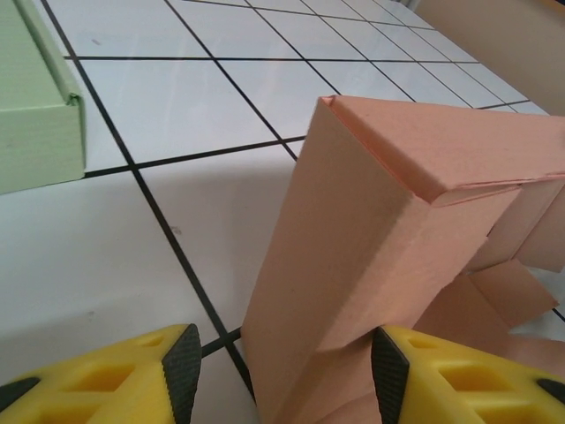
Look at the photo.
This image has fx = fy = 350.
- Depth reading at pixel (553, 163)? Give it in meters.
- 0.094 meters
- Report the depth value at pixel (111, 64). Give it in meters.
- 0.228 meters
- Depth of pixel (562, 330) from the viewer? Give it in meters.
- 0.213 meters
